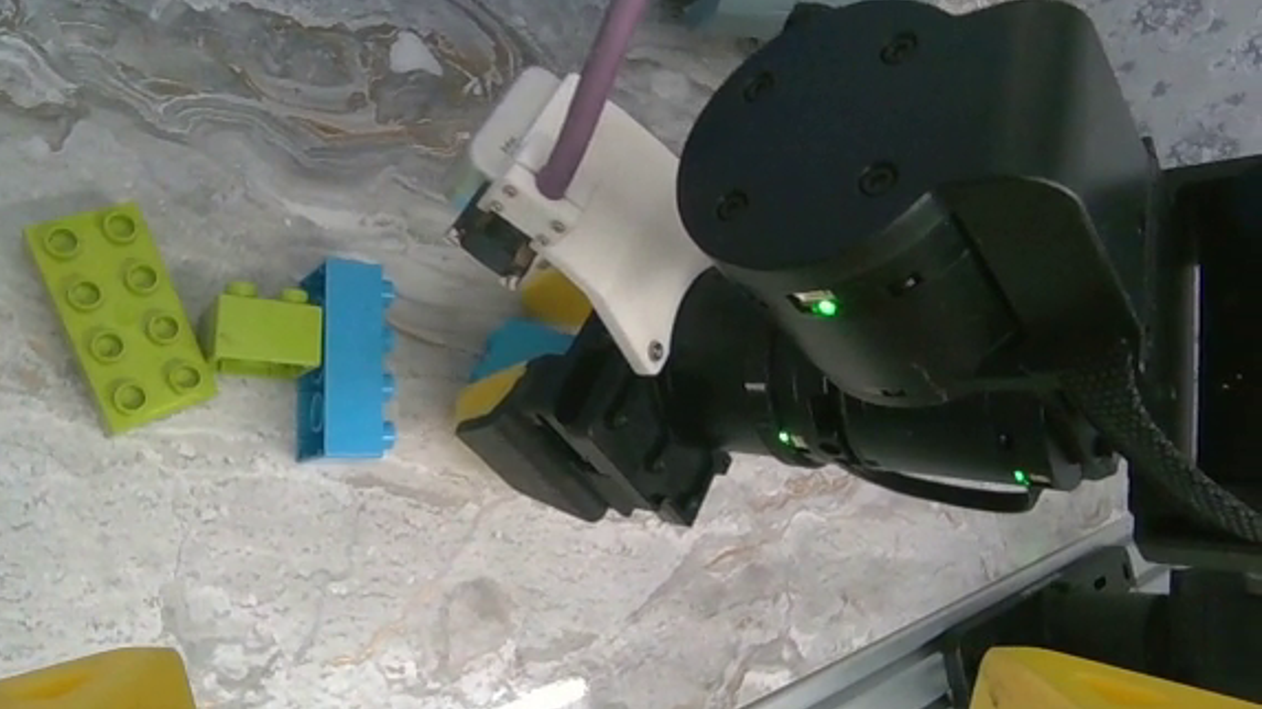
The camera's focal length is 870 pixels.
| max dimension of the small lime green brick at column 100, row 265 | 0.062 meters |
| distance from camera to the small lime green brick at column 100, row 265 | 0.250 meters |
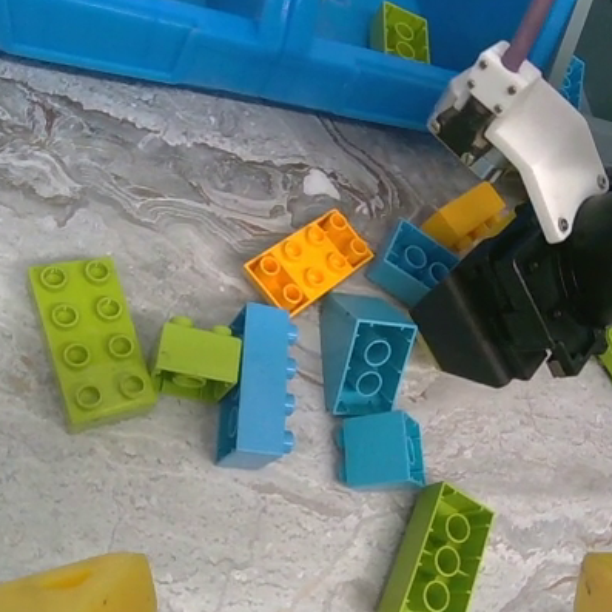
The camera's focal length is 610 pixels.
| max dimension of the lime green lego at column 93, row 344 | 0.065 meters |
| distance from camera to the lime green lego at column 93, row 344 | 0.229 meters |
